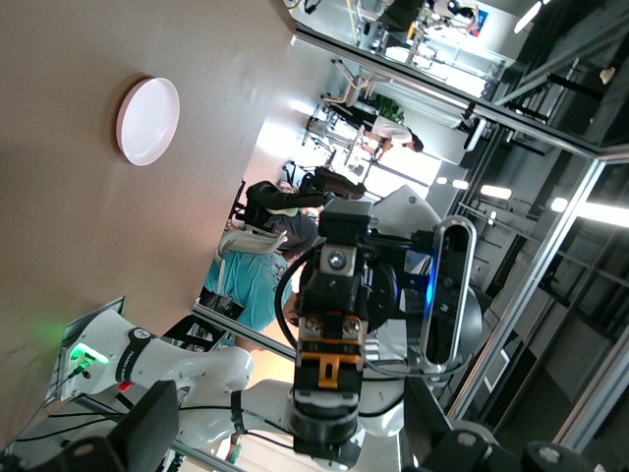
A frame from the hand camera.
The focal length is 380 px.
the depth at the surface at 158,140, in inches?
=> approx. 33.2in
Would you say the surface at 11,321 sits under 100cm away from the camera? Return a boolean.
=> true
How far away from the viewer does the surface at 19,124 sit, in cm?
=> approx. 52.2cm
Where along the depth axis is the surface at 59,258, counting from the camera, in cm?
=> approx. 70.6cm
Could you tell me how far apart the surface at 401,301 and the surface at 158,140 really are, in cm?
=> approx. 72.8cm
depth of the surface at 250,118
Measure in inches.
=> approx. 52.4in
